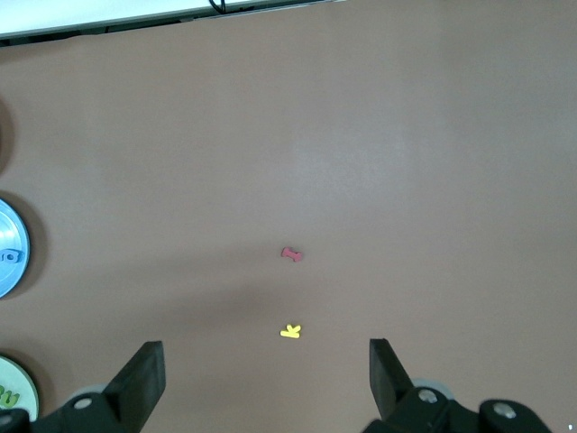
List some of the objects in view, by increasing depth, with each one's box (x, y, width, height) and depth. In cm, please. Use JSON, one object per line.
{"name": "blue round lid", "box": [0, 199, 30, 99], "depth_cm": 60.0}
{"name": "yellow plastic piece", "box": [280, 324, 21, 14], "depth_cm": 61.4}

